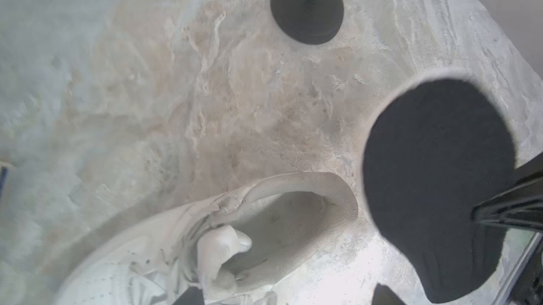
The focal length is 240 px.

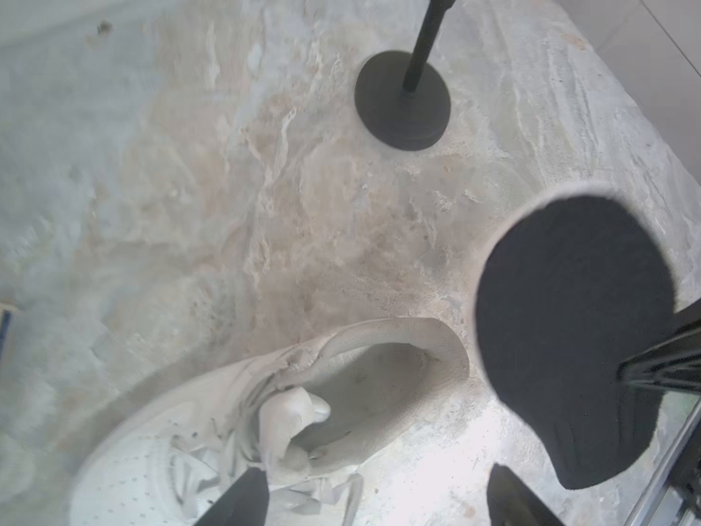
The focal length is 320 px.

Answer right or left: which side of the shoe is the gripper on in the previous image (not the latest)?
right
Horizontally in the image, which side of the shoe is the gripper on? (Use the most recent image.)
right
